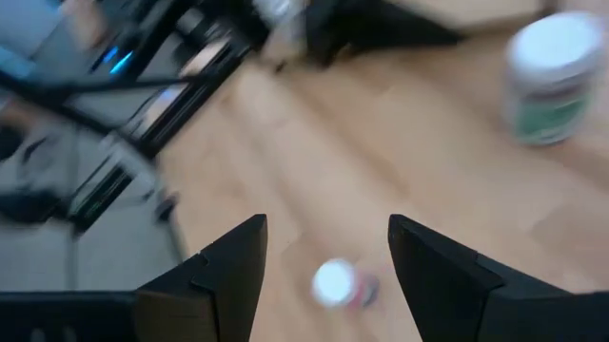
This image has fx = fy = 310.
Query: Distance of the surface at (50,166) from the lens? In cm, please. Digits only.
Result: 290.2
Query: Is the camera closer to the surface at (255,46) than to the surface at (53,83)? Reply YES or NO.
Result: NO
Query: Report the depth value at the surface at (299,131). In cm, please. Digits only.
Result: 49.2
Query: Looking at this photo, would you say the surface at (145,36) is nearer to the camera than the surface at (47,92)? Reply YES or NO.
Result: NO
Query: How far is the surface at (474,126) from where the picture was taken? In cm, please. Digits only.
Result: 35.0
